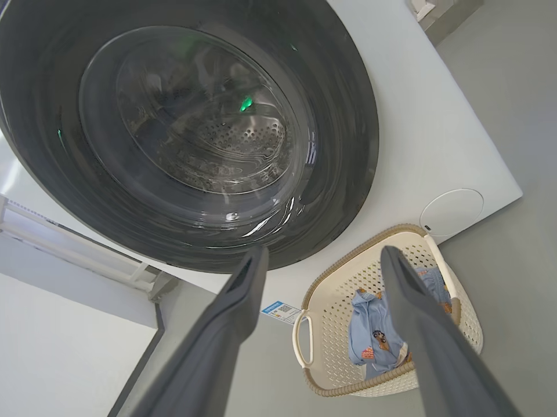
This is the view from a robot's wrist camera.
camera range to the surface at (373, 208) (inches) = 17.9
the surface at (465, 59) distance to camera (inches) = 30.3
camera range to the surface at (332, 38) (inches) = 10.6
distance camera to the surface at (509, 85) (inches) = 23.3
